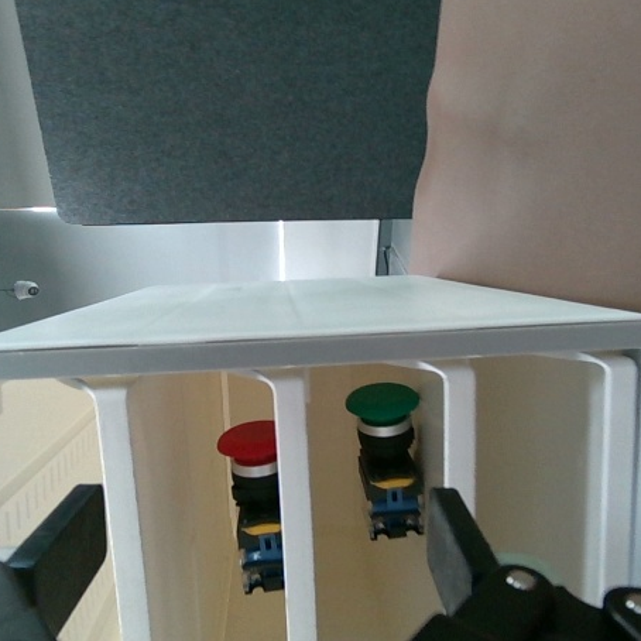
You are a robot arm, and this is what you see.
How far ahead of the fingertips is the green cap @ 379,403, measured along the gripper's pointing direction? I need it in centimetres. 12.3 centimetres
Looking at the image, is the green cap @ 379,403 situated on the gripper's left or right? right
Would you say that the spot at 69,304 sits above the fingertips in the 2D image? yes
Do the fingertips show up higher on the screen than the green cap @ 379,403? no
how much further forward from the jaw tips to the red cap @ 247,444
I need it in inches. 4.0 inches
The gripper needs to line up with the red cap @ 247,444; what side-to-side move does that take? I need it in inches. left: 0.6 inches
